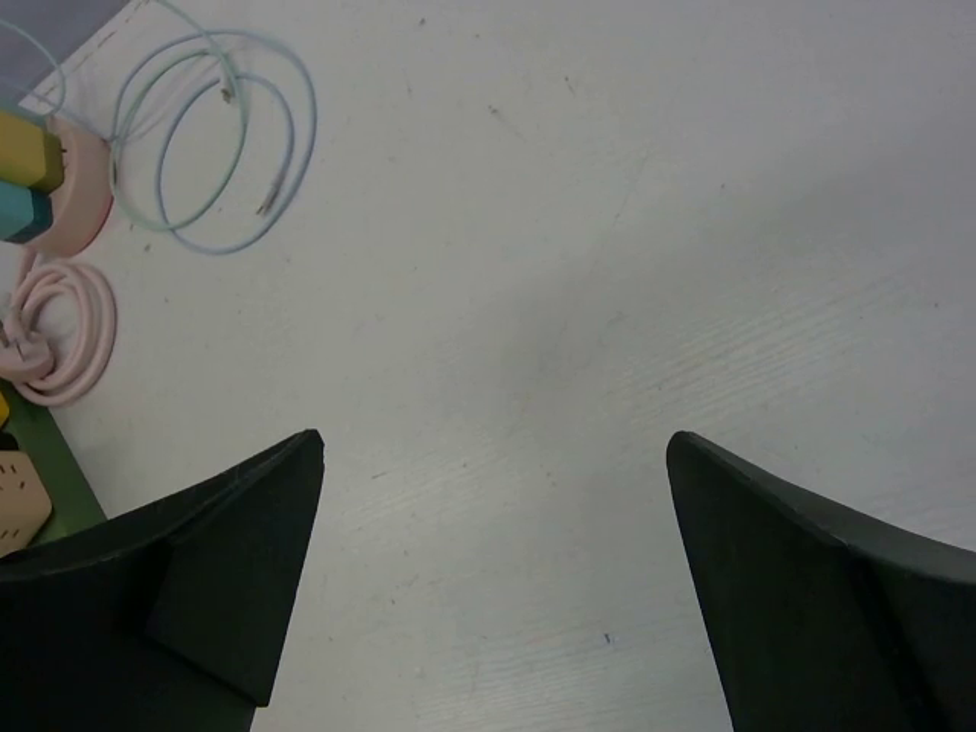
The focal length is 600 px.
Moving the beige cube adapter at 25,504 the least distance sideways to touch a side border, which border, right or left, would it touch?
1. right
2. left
2
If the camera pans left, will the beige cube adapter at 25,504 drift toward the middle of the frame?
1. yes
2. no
1
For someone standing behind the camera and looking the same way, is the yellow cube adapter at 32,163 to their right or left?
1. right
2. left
2
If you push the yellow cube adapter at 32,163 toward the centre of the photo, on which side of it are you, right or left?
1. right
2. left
2
